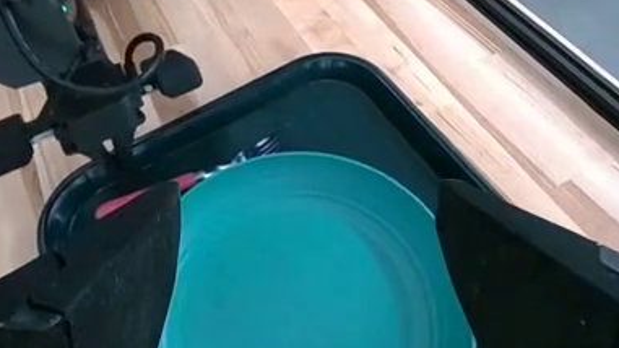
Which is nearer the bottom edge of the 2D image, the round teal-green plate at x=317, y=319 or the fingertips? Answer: The round teal-green plate at x=317, y=319.
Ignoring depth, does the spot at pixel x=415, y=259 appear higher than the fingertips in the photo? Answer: No.
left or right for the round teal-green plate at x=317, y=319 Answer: Right.
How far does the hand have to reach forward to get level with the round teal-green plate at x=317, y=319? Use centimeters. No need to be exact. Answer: 22 cm.
